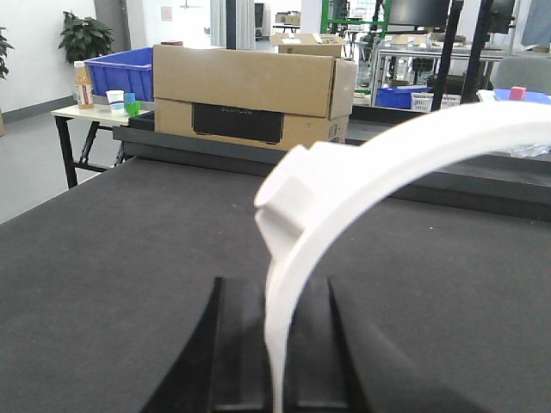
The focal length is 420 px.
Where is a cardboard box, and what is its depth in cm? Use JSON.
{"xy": [274, 101], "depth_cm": 98.3}
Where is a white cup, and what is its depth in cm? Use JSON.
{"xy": [115, 96], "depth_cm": 169.2}
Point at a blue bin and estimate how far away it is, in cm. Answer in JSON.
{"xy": [125, 70], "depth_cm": 174.0}
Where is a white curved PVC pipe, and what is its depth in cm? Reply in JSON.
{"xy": [322, 187], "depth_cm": 8.9}
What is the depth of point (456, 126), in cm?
8.4
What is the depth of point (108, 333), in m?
0.558
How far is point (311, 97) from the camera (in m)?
0.953
